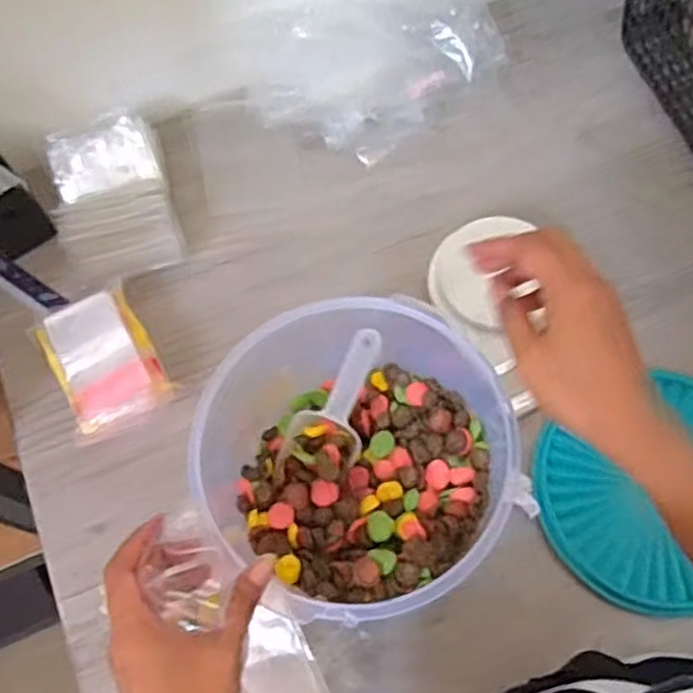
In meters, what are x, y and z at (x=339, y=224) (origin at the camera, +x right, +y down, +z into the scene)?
(-0.007, -0.125, 0.774)

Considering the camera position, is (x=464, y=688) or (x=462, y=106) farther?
(x=462, y=106)

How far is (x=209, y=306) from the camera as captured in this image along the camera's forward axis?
2.414 feet

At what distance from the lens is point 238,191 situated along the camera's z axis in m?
0.784

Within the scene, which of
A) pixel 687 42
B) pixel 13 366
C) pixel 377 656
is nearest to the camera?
pixel 377 656

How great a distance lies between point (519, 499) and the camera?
0.634 metres

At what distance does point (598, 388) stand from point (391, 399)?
0.228 meters

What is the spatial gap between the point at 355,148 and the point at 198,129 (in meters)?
0.172

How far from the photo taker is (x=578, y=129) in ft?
2.568

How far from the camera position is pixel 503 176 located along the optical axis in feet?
2.554

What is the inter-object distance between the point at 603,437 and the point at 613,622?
0.931ft

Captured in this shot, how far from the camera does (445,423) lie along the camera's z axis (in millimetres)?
555

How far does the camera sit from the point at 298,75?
750 mm

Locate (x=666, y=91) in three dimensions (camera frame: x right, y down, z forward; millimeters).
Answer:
(321, -255, 746)

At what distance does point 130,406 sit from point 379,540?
25.6 cm

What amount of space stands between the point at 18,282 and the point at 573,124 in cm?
59.0

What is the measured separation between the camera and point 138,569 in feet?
1.431

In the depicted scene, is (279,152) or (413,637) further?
(279,152)

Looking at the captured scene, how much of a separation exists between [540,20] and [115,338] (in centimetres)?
56.4

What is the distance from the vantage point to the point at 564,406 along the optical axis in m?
0.397

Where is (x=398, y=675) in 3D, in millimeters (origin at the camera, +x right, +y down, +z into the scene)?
(41, 262, 593)

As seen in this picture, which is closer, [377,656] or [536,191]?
[377,656]

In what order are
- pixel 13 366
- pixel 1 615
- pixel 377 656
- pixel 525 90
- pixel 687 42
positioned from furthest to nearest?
1. pixel 1 615
2. pixel 525 90
3. pixel 13 366
4. pixel 687 42
5. pixel 377 656
